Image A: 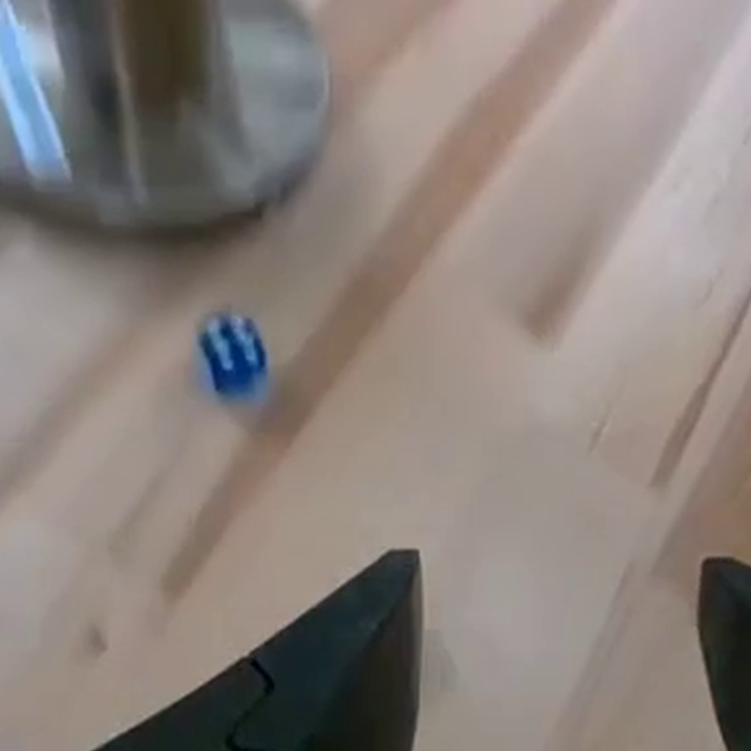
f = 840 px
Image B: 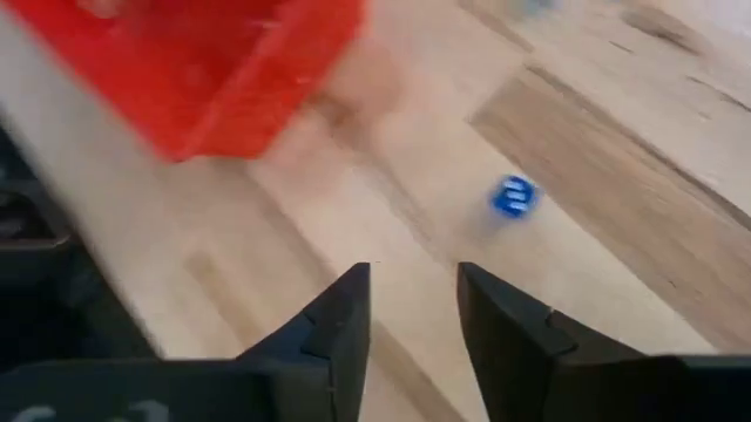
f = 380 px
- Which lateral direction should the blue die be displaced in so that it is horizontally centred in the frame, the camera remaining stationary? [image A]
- Right
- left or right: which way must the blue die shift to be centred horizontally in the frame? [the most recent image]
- Left
